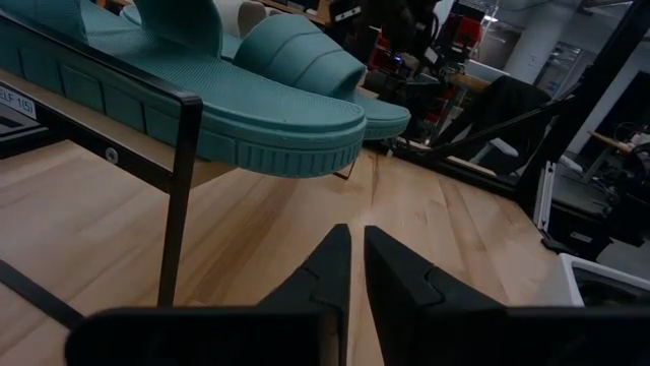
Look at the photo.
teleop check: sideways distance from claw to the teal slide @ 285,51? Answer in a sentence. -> The off-center distance of the teal slide @ 285,51 from the gripper centerline is 4.2 centimeters left.
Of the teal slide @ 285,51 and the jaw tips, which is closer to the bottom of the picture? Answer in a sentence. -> The jaw tips are nearer the bottom of the picture than the teal slide @ 285,51.
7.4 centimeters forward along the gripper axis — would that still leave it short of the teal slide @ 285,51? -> Yes
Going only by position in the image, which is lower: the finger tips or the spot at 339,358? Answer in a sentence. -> The spot at 339,358 is lower in the image.
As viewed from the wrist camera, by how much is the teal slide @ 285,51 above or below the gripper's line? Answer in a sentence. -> In the end effector's frame, the teal slide @ 285,51's up/down displacement from the approach line is 6.6 centimeters up.
